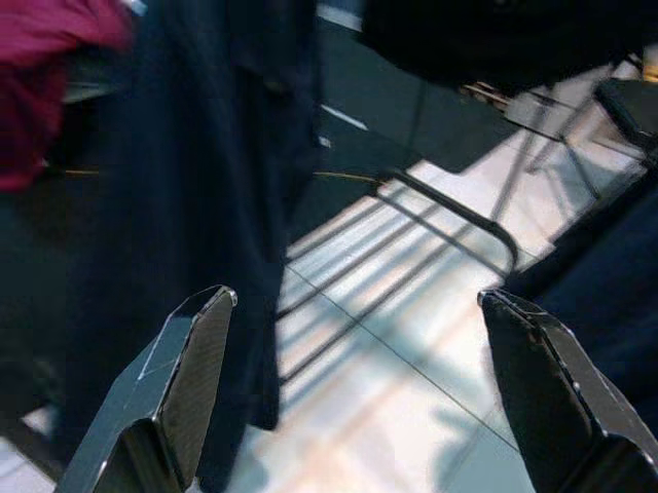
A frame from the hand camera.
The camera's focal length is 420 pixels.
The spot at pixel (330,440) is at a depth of 77.6 centimetres.
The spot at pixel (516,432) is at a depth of 9.0 centimetres.
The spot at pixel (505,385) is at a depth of 9.7 centimetres.
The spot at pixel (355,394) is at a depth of 83.9 centimetres.
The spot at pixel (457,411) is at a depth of 81.9 centimetres.
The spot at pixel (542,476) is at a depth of 7.8 centimetres.
